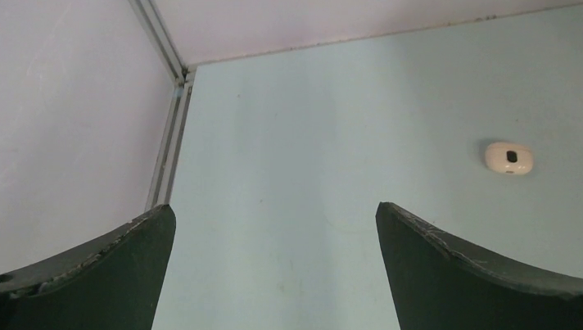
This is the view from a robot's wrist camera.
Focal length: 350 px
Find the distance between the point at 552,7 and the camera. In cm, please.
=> 66.2 centimetres
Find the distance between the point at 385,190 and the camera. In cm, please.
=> 48.9 centimetres
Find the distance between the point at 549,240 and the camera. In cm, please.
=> 41.7 centimetres
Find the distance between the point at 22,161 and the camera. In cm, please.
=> 36.0 centimetres
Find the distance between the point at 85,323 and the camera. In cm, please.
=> 8.2 centimetres
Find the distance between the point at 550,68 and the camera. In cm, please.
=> 57.2 centimetres
